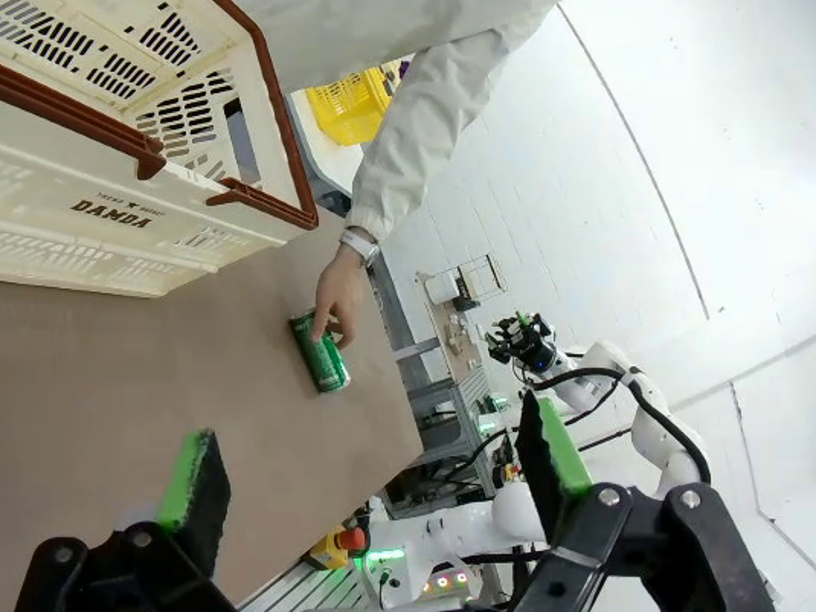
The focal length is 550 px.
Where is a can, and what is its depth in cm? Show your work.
Location: (321, 353)
Endpoints: (304, 315), (336, 391)
Size in pixels = √((336 - 304)² + (391 - 315)²) = 82 px
Real size ≈ 12.9 cm
Depth = focal length · real size / size in pixels = 550 · 12.9 / 82 = 86.5 cm
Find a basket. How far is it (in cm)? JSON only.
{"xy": [38, 188], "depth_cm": 29.3}
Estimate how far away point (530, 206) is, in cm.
423.9
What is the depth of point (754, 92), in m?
3.491
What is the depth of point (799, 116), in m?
3.306
